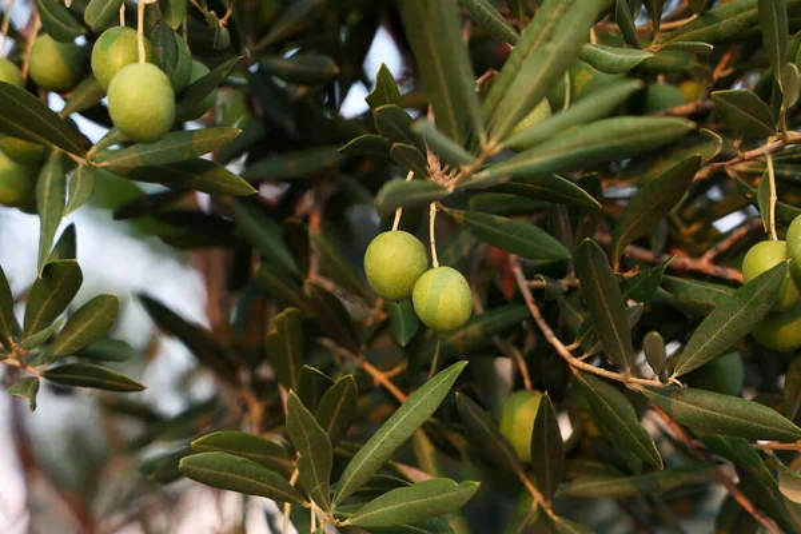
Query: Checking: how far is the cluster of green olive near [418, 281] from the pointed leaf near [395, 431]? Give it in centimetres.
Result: approximately 4.5 cm
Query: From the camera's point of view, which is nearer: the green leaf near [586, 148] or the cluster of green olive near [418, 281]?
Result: the green leaf
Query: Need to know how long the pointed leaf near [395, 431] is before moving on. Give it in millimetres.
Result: approximately 56 mm
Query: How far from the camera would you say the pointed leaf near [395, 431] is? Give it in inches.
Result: approximately 14.4 in
